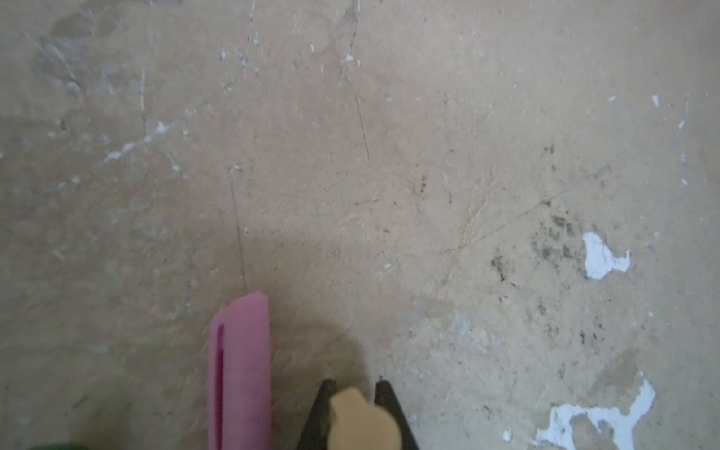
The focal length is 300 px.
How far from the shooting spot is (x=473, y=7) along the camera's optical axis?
156mm

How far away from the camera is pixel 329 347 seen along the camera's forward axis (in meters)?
0.101

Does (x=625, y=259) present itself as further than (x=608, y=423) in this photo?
Yes

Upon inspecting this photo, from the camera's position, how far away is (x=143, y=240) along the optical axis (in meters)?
0.092

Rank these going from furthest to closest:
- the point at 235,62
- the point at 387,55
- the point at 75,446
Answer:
1. the point at 387,55
2. the point at 235,62
3. the point at 75,446

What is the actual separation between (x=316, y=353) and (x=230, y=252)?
0.138 feet

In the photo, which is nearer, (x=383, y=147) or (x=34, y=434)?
(x=34, y=434)

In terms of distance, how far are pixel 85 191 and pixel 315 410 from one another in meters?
0.091

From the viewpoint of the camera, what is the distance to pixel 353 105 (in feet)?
0.405

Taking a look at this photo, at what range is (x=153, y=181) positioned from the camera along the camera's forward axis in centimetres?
9.6

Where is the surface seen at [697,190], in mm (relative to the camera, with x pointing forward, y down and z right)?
(178, -18, 195)

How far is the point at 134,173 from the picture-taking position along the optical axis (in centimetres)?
9.5

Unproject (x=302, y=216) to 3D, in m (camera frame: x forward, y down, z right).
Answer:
(0.108, -0.003, -0.021)

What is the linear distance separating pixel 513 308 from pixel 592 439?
0.059 meters

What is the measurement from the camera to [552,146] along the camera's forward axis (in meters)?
0.151

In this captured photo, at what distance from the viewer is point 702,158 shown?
18.6 centimetres

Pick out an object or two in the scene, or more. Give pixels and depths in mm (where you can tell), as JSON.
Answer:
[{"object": "beige cap", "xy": [364, 444]}, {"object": "pink cap", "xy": [240, 397], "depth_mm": 83}]

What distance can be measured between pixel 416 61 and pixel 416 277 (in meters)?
0.091
